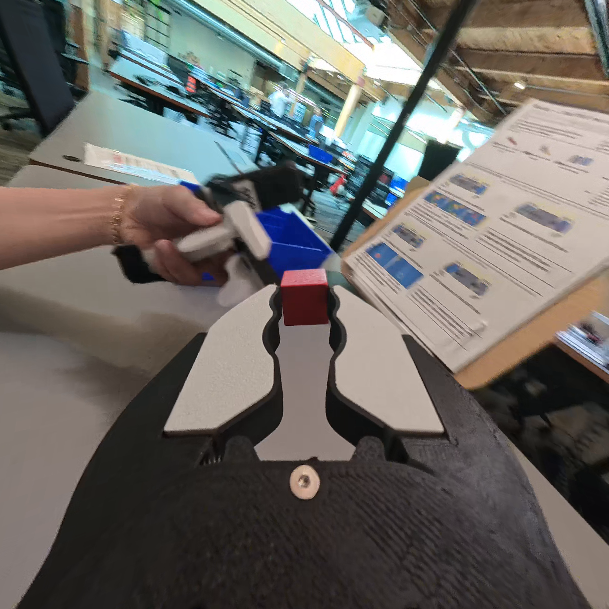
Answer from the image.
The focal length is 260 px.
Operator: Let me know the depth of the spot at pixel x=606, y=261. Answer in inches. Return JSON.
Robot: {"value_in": 12.6}
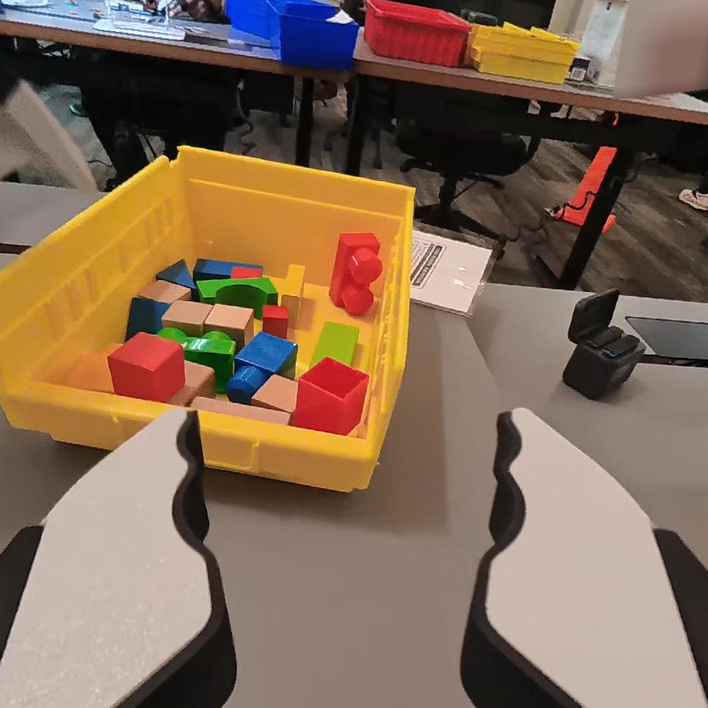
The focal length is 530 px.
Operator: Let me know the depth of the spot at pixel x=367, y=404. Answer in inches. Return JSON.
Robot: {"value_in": 13.2}
